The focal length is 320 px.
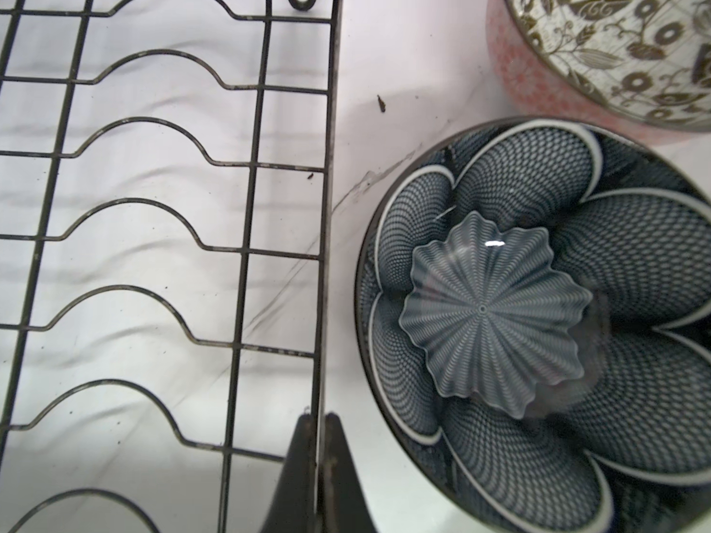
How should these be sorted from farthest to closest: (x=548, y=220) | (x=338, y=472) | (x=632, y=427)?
(x=548, y=220)
(x=632, y=427)
(x=338, y=472)

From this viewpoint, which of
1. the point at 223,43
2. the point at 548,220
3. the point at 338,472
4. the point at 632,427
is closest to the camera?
the point at 338,472

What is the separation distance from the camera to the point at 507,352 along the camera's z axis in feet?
0.475

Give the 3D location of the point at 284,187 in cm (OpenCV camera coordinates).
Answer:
(-3.7, -3.8, 15.7)

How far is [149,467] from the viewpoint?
0.135 m

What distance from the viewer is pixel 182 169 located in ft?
0.490

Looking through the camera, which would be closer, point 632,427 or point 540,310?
point 632,427

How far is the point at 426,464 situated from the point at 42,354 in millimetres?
168

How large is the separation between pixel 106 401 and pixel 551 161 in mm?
203

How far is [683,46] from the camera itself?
16.4 cm

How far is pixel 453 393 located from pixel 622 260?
0.249ft

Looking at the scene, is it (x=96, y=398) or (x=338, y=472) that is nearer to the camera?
(x=338, y=472)

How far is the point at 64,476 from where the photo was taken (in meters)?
0.129

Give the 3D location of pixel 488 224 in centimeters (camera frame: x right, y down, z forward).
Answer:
(5.4, -1.7, 14.4)

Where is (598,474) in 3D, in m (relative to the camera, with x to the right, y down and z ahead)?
(0.072, 0.058, 0.111)

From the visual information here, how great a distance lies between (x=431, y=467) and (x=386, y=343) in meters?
0.035

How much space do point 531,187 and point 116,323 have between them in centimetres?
18.6

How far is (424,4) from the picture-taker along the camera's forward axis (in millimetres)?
181

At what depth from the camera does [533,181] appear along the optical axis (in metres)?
0.130

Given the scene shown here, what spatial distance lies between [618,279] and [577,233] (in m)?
0.020

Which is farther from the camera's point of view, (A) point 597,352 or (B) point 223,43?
(B) point 223,43

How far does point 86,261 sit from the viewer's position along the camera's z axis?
13.8 centimetres

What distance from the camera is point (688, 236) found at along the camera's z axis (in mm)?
116
